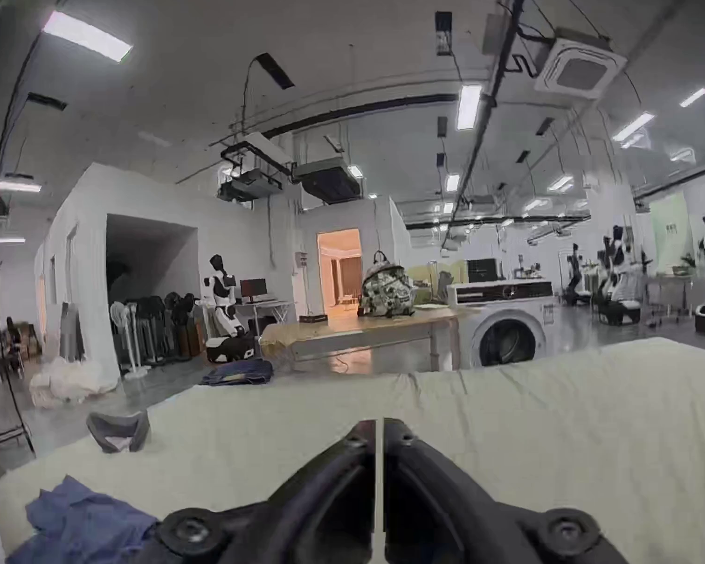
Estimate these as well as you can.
Input: Depth order question: does point (380, 416) come after point (269, 239) going away from the camera? Reply YES or NO.
Output: NO
Input: closest to cam between point (419, 427) and point (579, 148)?
Output: point (419, 427)
Input: What is the Euclidean distance between point (419, 427) and point (452, 329) (centimetres)?
Output: 94 centimeters
Input: Does the camera see point (160, 263) from a shorter distance than point (452, 329)? Reply YES or NO.
Output: NO
Input: how far away is point (325, 219) from the camera in this shot
Give it in centimetres.
Output: 689 centimeters
Input: Taking depth into account, what's the distance between point (579, 148) and point (269, 239) (centimetres)?
Output: 839 centimeters
